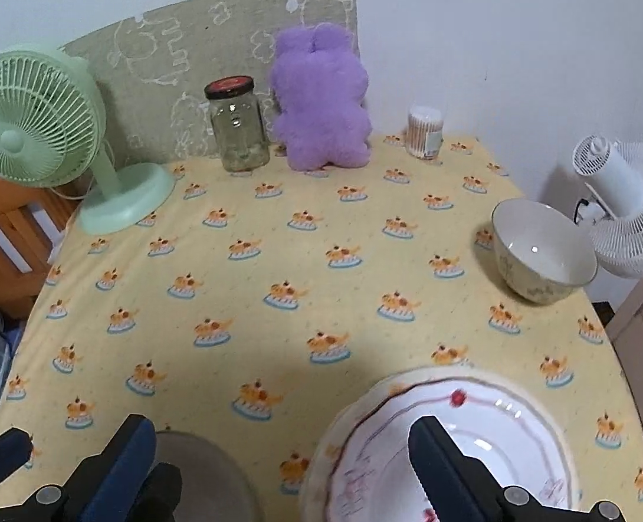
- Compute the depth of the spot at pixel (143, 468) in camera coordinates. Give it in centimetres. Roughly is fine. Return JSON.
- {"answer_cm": 9}
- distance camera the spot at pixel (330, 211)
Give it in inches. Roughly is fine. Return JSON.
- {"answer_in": 18}
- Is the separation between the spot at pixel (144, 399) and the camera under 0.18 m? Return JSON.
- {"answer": false}
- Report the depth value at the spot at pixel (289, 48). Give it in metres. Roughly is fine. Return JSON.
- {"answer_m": 0.47}
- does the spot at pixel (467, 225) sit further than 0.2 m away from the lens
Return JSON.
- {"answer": true}
